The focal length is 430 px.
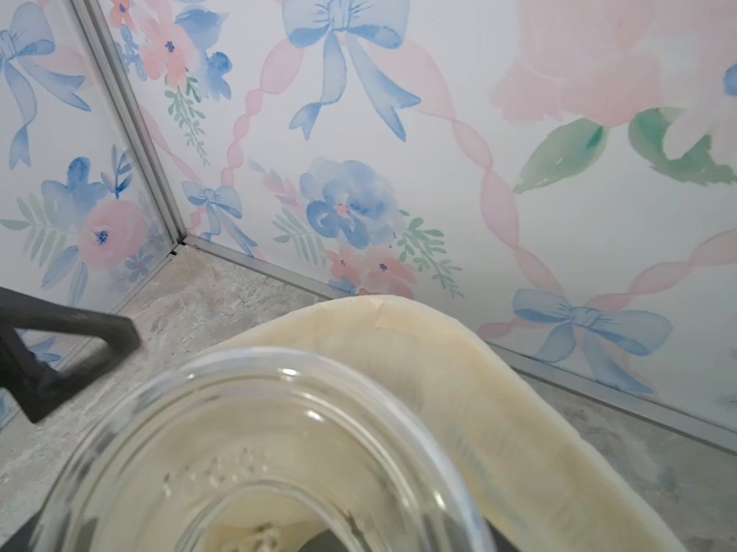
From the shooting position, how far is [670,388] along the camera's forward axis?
0.576 m

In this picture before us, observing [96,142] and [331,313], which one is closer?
[331,313]

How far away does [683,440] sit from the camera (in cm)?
55.5

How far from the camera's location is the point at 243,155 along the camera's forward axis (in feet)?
2.093

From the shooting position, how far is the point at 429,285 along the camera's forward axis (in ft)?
2.092

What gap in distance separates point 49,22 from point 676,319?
0.836 metres

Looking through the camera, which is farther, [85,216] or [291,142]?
[85,216]

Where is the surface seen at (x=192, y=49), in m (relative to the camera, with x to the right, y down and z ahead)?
(-0.245, -0.293, 0.555)

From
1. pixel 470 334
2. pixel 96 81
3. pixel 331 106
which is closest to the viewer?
pixel 470 334

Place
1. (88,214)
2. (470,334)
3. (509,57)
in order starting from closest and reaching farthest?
(470,334), (509,57), (88,214)

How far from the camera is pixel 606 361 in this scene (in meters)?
0.590

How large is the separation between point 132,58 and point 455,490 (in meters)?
0.746

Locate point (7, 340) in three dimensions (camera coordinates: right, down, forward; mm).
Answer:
(-155, 26, 153)

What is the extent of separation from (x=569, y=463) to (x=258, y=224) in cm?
59.6

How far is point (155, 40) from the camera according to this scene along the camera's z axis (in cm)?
56.9

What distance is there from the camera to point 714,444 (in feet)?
1.820

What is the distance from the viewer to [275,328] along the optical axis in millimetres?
265

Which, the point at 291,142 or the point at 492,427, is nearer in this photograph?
the point at 492,427

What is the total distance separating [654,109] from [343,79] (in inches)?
11.15

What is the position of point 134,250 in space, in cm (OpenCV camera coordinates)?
(-46.1, -4.7, 75.7)

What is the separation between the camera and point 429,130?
498 mm

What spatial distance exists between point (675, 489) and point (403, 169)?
16.45 inches

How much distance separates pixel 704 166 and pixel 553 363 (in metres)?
0.277
